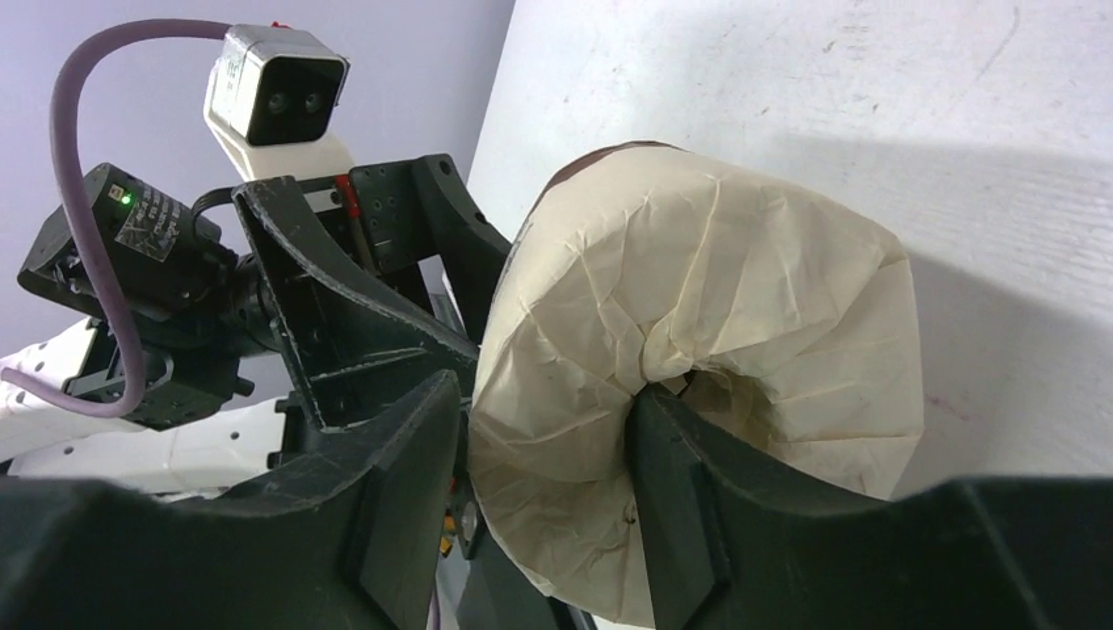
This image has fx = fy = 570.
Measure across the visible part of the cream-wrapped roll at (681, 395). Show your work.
Physical span ≈ 9.9 cm
Edge pixels: (486, 330), (902, 469)
Apparent span = √((902 - 486)² + (469 - 330)²) = 439 px
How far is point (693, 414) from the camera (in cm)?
11.0
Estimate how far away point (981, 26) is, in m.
0.166
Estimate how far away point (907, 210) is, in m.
0.177
